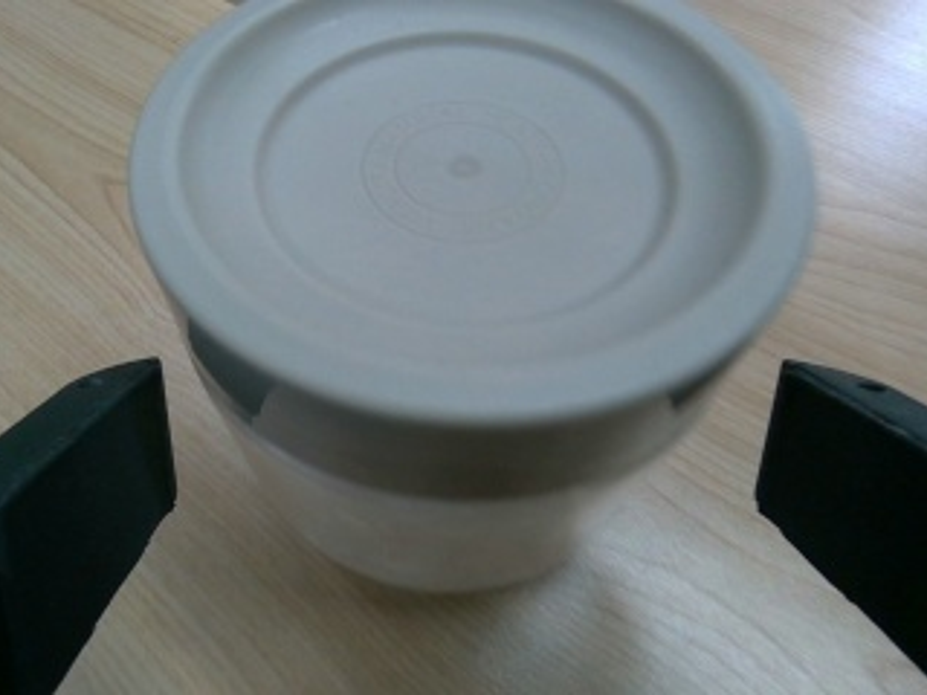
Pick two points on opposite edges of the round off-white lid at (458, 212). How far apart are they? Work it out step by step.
Physical size ≈ 7.2 cm
Edges: (134, 212), (812, 212)
Apparent size = 812 − 134 = 678 px
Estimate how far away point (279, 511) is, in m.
0.135
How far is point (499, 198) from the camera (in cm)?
7.6
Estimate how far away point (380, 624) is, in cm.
12.6
